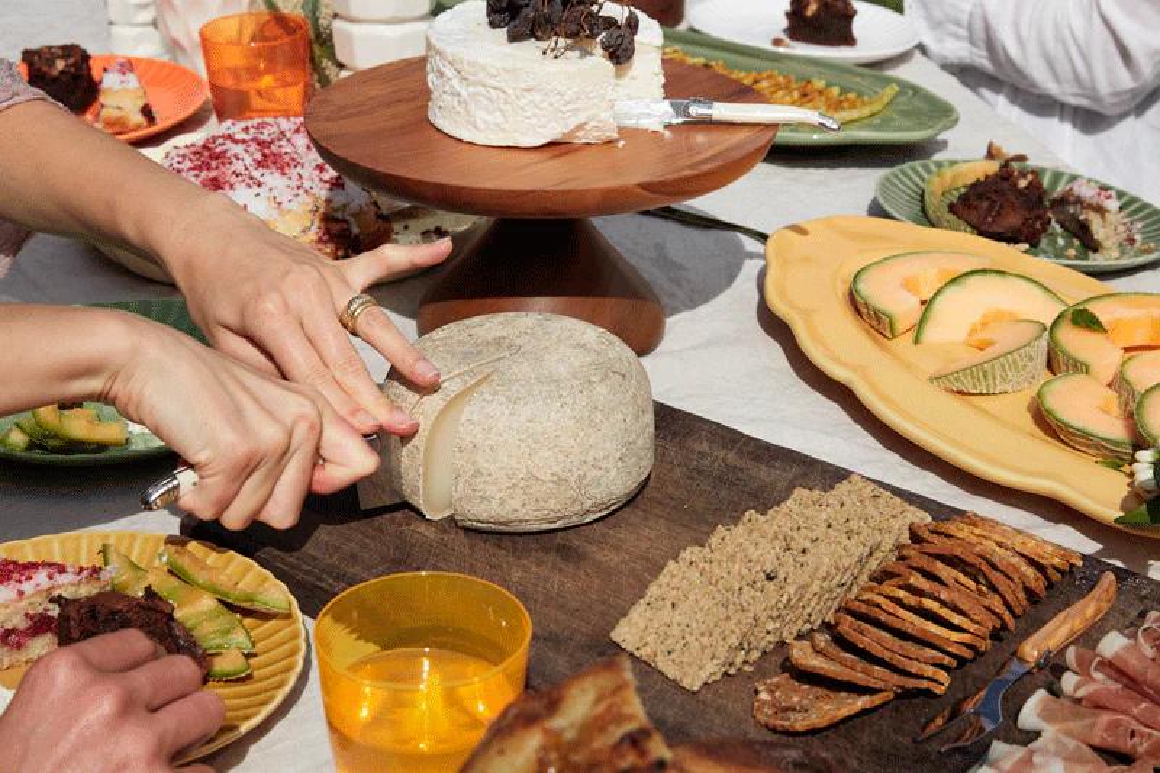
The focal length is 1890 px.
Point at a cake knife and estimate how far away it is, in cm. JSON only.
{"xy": [714, 113], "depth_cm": 122.2}
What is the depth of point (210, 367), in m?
0.951
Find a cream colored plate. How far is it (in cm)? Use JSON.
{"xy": [905, 364], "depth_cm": 122.1}
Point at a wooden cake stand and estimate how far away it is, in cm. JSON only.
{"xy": [532, 193], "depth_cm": 113.4}
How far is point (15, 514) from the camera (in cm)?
108.6
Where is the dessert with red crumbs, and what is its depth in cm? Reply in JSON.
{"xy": [284, 184], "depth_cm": 134.7}
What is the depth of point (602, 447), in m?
1.072
